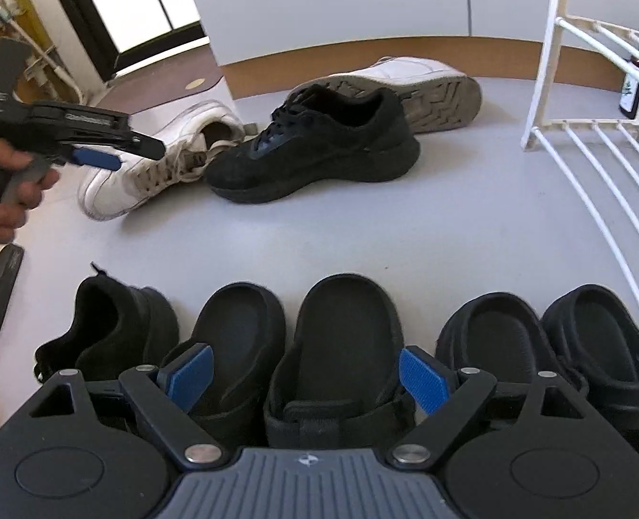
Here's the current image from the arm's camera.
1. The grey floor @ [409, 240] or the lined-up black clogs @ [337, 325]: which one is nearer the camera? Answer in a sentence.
When the grey floor @ [409, 240] and the lined-up black clogs @ [337, 325] are compared by distance to the camera, the closer is the lined-up black clogs.
